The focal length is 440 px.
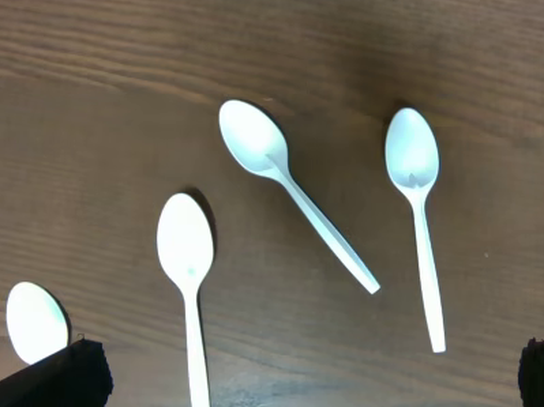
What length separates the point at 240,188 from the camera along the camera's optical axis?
32.5 cm

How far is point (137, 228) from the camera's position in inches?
12.82

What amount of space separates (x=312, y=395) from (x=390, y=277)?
95mm

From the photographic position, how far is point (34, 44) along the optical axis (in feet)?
1.20

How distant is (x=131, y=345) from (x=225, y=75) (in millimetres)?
207

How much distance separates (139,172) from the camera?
33.5cm

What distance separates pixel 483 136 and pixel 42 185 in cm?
32.7

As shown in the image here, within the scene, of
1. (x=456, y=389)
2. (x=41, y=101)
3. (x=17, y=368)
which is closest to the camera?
(x=456, y=389)

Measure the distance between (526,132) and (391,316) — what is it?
170 millimetres

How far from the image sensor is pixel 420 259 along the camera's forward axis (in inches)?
11.84

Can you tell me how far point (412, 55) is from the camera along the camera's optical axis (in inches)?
13.19

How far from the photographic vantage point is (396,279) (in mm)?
300

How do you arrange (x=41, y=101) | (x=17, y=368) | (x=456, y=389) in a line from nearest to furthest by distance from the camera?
1. (x=456, y=389)
2. (x=17, y=368)
3. (x=41, y=101)

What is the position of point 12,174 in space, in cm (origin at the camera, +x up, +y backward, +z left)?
(2.1, -34.3, 19.1)

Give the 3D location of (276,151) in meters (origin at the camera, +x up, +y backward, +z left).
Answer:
(0.037, -0.319, -0.004)

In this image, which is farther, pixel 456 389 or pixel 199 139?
pixel 199 139

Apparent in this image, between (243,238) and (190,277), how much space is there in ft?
0.15

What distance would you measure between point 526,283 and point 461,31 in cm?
19.8

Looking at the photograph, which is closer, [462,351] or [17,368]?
[462,351]

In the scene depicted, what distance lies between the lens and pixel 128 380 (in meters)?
0.30

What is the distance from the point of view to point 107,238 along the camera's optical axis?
32.6 cm

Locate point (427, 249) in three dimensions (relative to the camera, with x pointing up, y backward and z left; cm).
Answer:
(-3.2, -30.1, -10.9)

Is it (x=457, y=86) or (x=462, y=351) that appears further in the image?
(x=457, y=86)
